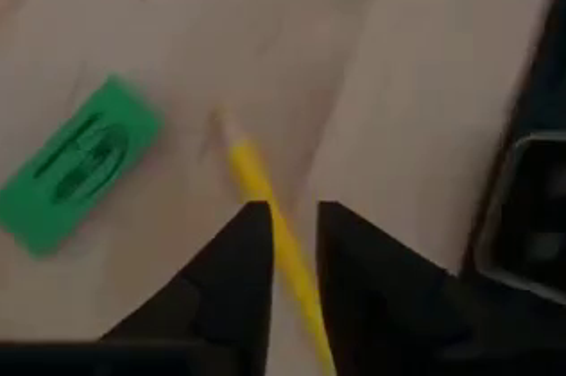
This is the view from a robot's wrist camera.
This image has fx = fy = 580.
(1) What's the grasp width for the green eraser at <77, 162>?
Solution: 21 millimetres
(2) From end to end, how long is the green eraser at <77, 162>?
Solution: 50 millimetres
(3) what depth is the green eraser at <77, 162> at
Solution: 155 millimetres
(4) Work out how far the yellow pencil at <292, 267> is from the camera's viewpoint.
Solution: 173 millimetres
